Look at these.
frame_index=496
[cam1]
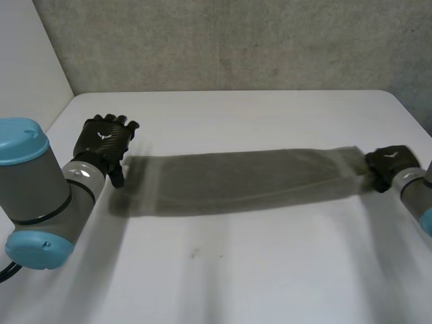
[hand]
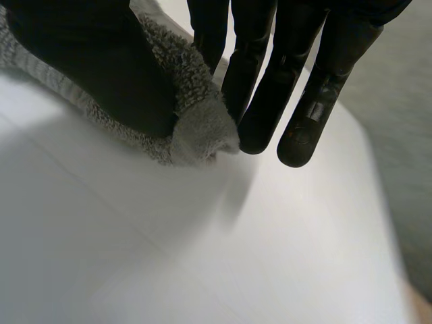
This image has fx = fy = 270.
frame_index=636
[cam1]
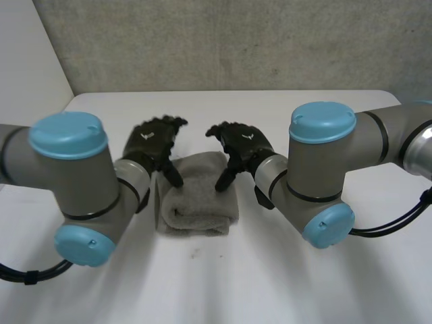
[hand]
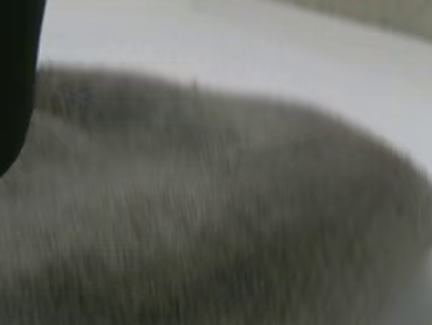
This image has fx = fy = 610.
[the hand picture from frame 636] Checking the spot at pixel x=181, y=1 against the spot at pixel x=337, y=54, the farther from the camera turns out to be the spot at pixel x=181, y=1.
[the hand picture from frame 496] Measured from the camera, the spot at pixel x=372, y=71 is 52.8 centimetres away.
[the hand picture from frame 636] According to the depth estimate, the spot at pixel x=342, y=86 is 50.3 centimetres from the camera.
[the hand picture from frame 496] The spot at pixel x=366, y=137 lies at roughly 59.7 centimetres from the camera.
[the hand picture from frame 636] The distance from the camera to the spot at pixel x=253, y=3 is 77.0 centimetres.
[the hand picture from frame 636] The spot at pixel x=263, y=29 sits 65.8 centimetres from the camera.
